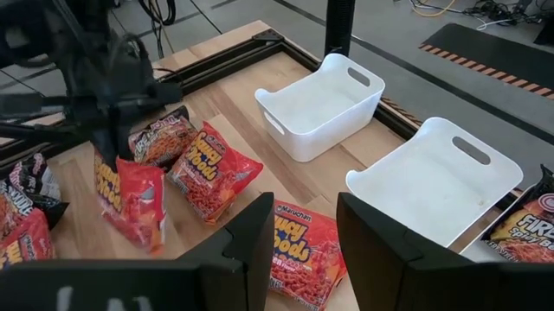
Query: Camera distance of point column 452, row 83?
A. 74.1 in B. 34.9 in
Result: A
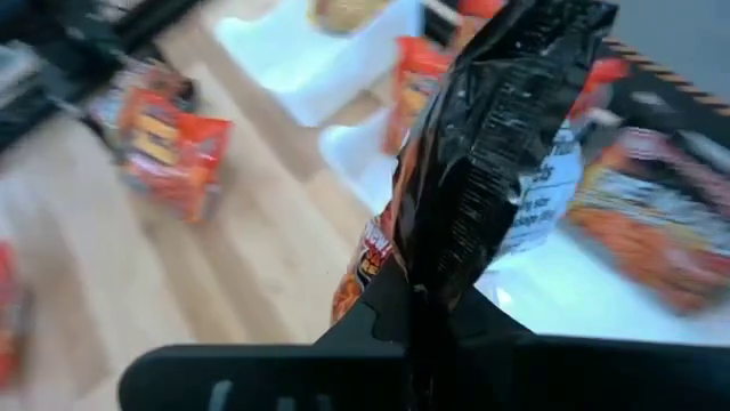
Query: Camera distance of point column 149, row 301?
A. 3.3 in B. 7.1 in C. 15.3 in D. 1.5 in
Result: C
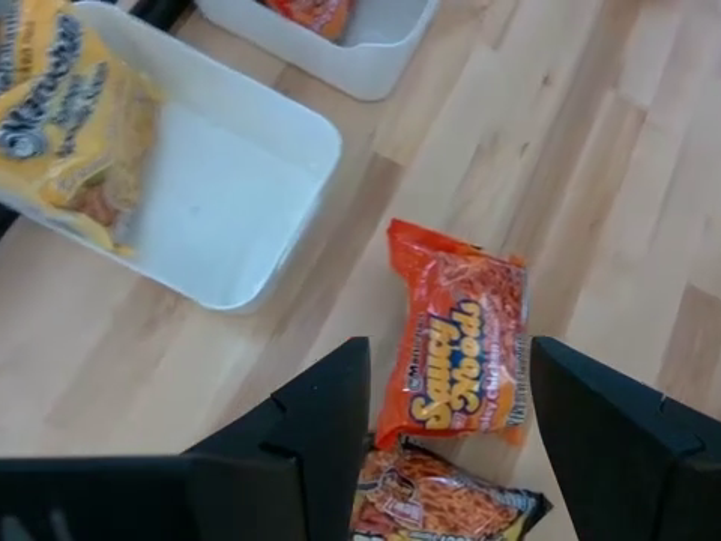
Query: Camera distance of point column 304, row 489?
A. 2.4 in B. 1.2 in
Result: A
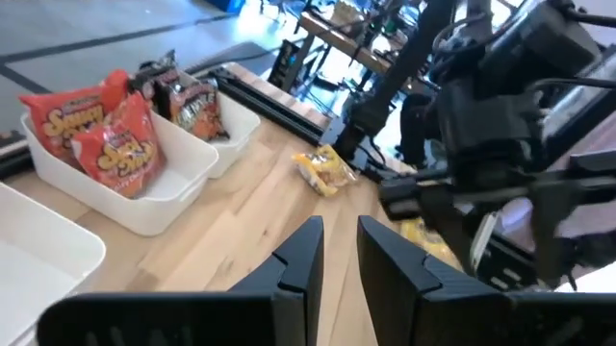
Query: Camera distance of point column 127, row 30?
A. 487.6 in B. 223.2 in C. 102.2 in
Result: C
